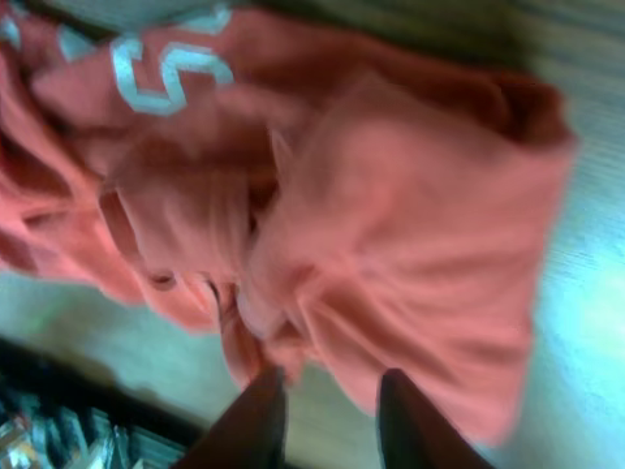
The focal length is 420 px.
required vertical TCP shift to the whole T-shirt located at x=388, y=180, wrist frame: 0.032 m up.
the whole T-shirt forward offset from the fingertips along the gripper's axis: 0.052 m.
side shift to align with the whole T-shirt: 0.017 m to the right.
